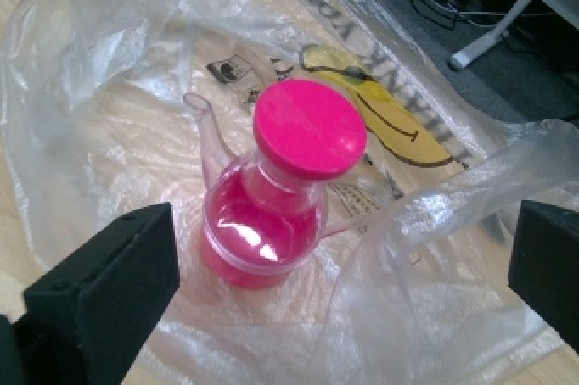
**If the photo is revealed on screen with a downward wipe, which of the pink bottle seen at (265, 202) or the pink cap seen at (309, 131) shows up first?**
the pink cap

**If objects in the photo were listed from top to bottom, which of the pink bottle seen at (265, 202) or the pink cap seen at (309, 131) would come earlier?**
the pink cap

